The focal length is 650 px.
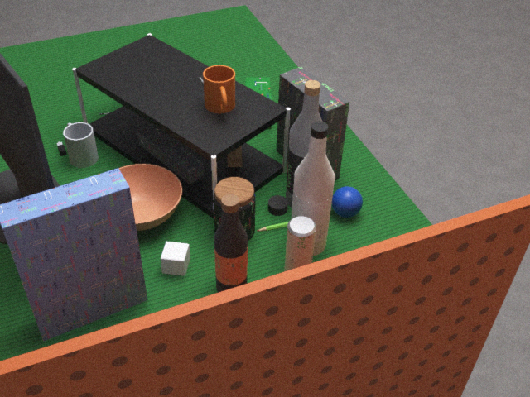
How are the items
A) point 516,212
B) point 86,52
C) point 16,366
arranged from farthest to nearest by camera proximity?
1. point 86,52
2. point 516,212
3. point 16,366

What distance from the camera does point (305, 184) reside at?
1.189 m

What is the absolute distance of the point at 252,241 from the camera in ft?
4.405

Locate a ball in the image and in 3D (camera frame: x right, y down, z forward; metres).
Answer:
(347, 202), at (0.173, 0.008, 1.354)

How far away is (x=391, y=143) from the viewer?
267.6cm

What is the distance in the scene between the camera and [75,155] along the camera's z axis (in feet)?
4.835

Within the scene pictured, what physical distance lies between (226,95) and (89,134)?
343 millimetres

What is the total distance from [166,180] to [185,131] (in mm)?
144

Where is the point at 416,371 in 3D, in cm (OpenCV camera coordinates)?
(30.5, 34.8, 129.7)

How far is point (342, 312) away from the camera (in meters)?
1.029

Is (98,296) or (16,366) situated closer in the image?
(16,366)

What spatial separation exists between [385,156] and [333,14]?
120.5cm

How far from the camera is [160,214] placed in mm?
1385

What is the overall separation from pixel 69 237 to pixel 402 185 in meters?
1.687

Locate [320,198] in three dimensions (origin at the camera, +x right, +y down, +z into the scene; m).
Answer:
(0.103, 0.001, 1.207)

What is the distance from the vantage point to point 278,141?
1532 mm

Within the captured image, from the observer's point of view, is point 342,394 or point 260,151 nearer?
point 342,394

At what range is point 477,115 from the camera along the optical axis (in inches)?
111.67
